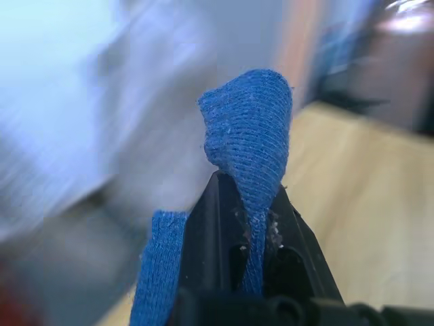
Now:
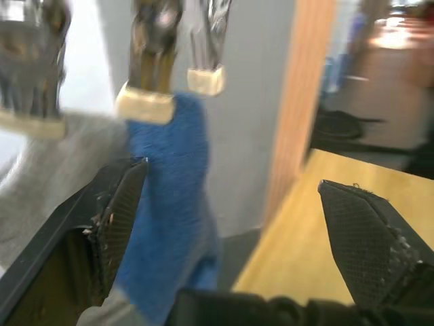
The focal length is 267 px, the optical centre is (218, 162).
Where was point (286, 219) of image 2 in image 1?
hidden
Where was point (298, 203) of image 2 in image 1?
hidden
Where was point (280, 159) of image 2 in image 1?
hidden
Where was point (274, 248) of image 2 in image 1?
hidden
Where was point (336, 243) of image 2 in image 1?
on the gripper
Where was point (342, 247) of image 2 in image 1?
on the gripper
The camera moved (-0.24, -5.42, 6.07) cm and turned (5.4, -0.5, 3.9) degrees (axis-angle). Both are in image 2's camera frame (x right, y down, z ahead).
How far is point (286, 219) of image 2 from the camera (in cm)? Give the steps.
Match in image 1: hidden, so can't triangulate
Estimated depth: about 33.8 cm
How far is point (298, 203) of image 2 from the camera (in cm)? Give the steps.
Match in image 1: hidden, so can't triangulate
Estimated depth: about 36.1 cm
